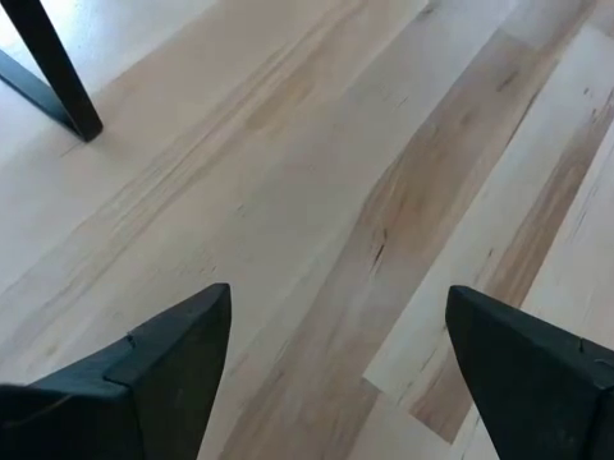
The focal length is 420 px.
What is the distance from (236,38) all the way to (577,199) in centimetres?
20.3

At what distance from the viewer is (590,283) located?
7.87 inches

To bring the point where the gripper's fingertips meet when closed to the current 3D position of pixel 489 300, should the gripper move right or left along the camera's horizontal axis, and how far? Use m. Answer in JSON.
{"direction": "right", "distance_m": 0.031}

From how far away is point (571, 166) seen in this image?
22.5 centimetres

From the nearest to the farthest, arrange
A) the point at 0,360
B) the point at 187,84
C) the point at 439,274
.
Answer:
1. the point at 0,360
2. the point at 439,274
3. the point at 187,84

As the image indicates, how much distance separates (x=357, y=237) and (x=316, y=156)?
0.05 m

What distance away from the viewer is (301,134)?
210mm

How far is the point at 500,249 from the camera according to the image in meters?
0.20

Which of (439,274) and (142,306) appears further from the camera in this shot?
(439,274)

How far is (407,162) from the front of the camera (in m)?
0.21

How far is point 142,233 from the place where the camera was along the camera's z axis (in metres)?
0.18

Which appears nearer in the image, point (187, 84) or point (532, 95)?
point (187, 84)

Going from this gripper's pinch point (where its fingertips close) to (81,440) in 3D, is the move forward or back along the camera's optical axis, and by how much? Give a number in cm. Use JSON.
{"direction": "back", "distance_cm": 6.4}

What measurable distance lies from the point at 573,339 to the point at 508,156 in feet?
0.55

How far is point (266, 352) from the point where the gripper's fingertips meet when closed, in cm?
7.2

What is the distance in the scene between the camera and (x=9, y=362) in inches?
6.11

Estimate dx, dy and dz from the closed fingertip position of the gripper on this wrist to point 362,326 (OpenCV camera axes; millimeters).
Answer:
(13, 22, 69)

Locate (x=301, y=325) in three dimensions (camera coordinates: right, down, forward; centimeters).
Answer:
(-0.3, 4.0, 17.5)

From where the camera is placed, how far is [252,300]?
0.577 ft

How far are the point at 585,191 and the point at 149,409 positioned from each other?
24.0cm

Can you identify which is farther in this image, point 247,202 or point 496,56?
point 496,56

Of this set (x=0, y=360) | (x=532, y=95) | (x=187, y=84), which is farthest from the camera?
(x=532, y=95)

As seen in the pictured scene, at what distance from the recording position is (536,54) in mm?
254

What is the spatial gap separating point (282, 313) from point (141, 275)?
0.06 meters

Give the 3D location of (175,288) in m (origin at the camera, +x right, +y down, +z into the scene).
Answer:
(-0.055, 0.024, 0.174)

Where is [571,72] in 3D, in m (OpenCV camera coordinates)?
(0.162, -0.097, 0.252)

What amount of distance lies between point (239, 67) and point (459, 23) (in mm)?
141
